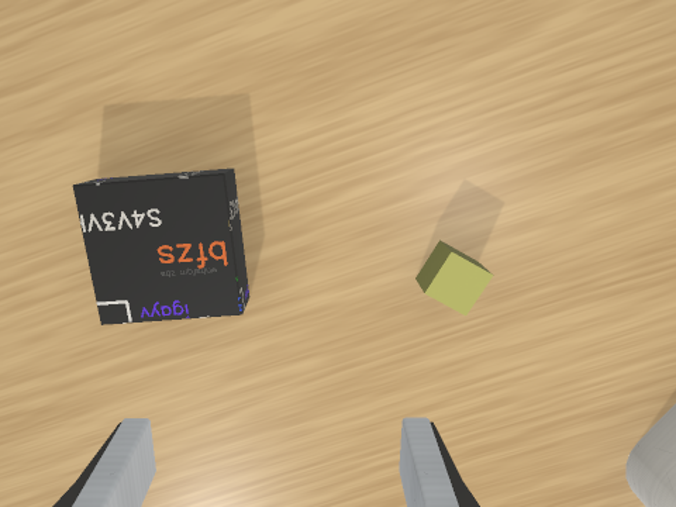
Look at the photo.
In camera coordinates, the point at (x=578, y=347) has a depth of 10 inches.
From where the picture was taken, the cube at (x=452, y=278) is about 9 inches away.
Seen from the camera, the box at (x=164, y=245) lies at a depth of 8 inches.
